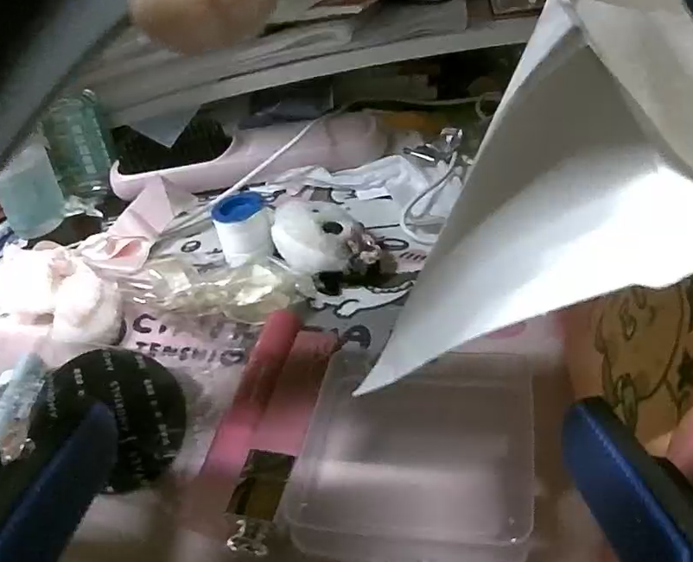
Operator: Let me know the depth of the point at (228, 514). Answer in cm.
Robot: Roughly 15 centimeters.
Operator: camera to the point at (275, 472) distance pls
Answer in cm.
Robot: 16 centimeters or so.
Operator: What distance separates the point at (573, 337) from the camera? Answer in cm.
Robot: Somewhere near 19 centimeters.
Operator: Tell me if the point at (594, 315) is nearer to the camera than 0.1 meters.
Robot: no
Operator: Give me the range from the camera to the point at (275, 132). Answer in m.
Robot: 0.34 meters, roughly.
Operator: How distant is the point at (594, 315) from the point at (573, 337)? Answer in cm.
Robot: Roughly 2 centimeters in a straight line.
